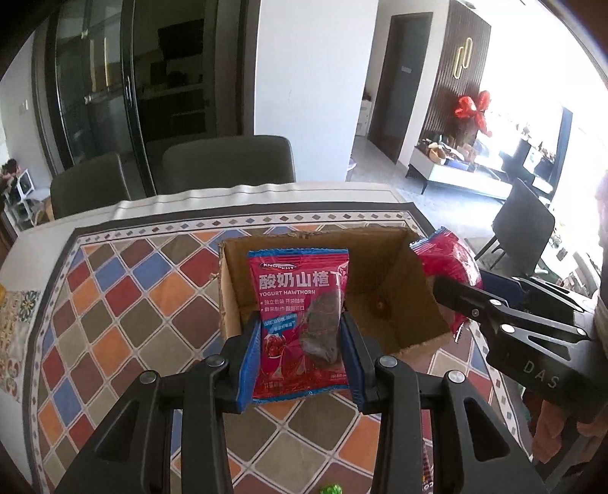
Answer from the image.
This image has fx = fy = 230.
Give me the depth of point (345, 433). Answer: around 23.1 centimetres
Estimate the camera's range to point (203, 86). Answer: around 104.5 centimetres
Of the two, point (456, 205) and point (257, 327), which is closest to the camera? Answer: point (257, 327)
